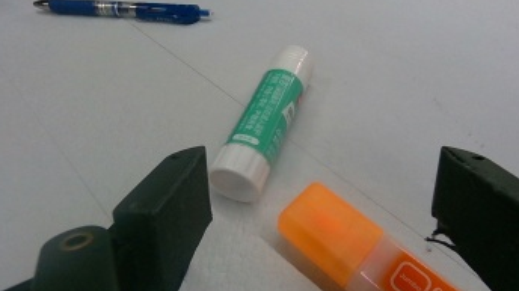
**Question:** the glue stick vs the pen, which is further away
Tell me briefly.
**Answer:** I'd go with the pen.

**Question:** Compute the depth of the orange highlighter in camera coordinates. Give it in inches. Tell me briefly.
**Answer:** About 5 inches.

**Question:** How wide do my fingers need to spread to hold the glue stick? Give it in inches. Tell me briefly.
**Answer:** The glue stick: about 1 inch.

